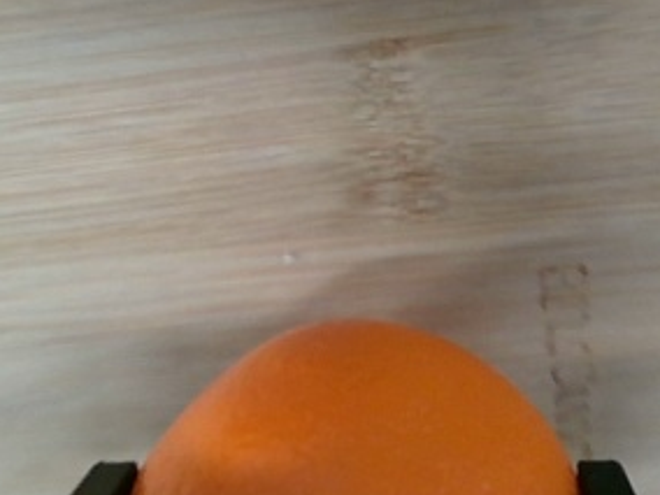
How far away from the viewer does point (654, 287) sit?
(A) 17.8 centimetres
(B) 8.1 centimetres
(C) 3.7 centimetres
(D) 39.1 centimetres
(A)
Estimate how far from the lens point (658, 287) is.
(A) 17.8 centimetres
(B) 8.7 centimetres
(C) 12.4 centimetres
(A)
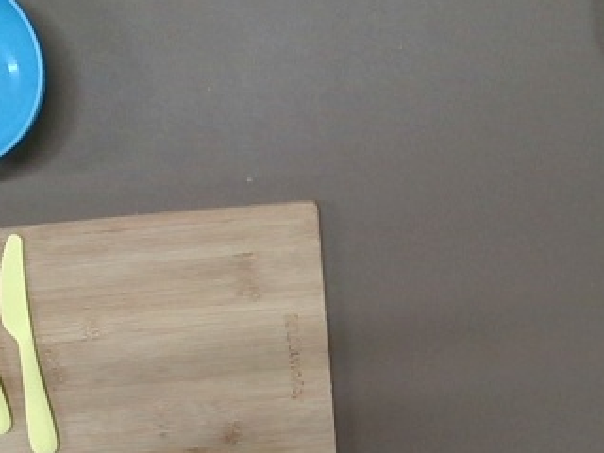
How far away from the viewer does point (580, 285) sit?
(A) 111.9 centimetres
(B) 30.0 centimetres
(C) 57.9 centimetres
(C)
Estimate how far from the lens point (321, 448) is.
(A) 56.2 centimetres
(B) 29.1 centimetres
(A)
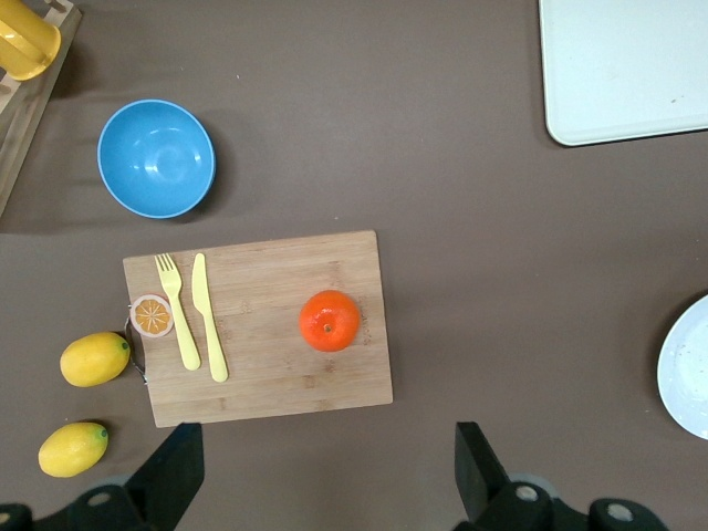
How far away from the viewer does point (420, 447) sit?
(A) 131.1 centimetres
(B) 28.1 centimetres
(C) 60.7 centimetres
(C)
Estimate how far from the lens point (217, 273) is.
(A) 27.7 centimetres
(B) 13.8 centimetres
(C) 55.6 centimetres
(C)
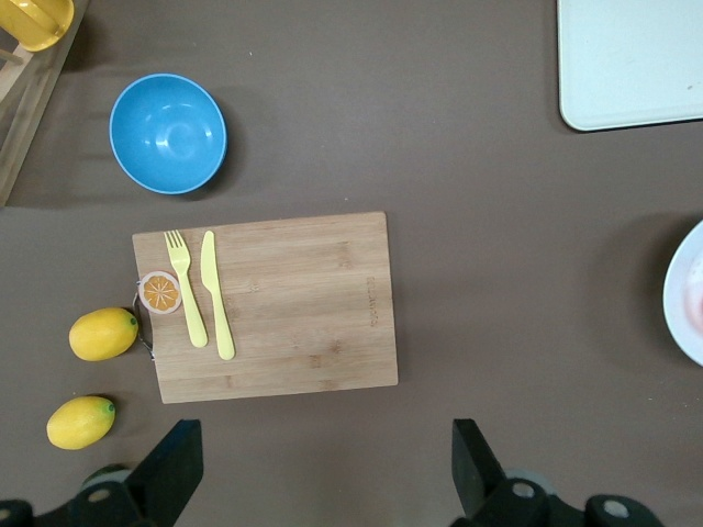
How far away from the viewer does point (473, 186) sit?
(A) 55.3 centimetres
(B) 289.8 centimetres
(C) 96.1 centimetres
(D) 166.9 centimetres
(A)
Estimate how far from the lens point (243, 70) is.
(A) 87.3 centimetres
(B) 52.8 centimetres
(B)
